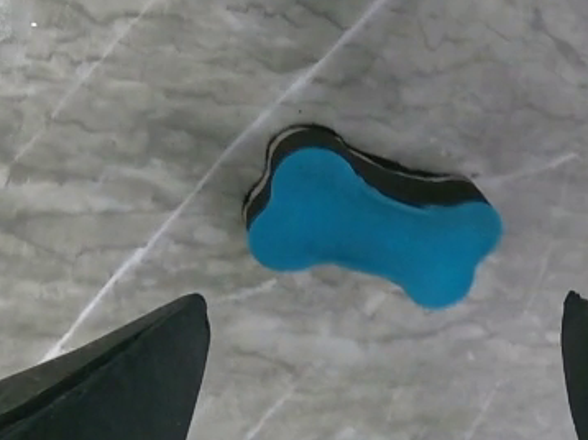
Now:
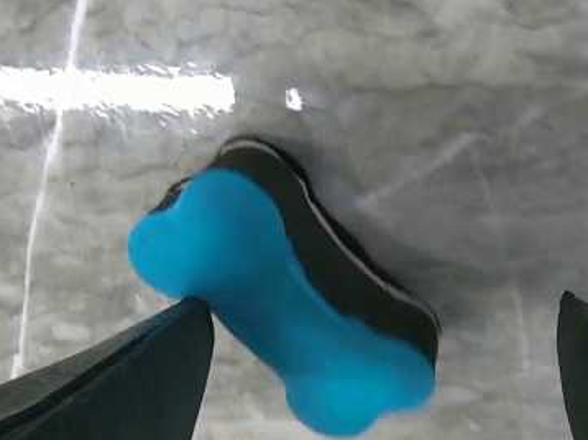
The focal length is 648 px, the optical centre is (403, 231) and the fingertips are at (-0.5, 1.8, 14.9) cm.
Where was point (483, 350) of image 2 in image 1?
[506, 300]
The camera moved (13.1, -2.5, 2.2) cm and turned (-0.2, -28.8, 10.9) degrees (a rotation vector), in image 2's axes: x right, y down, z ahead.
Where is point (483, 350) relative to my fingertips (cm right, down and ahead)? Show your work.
Same point in image 1: (506, 300)
Lens distortion: small
Corrected for the turn = (506, 300) rotated by (0.2, 28.8, -10.9) degrees = (920, 252)
Disparity in x = 920 − 483 = 437 px
Pixels from centre = 920 − 403 = 517 px
Depth = (focal length × move right − pixels from centre × move ahead) / disparity = (648 × 13.1 − 517 × 2.2) / 437 = (8488.8 − 1137.4) / 437 = 7351.4 / 437 = 16.8 cm
Right of the camera = (x − centre x) × depth / focal length = (483 − 403) × 16.8 / 648 = 2.1 cm
Down from the camera = (y − centre y) × depth / focal length = (350 − 231) × 16.8 / 648 = 3.1 cm
Offset = (right, down, depth) − fingertips = (2.1, 3.1, 16.8) − (-0.5, 1.8, 14.9) = (2.6, 1.3, 1.9) cm
If I closed now, would that point be between the fingertips? no
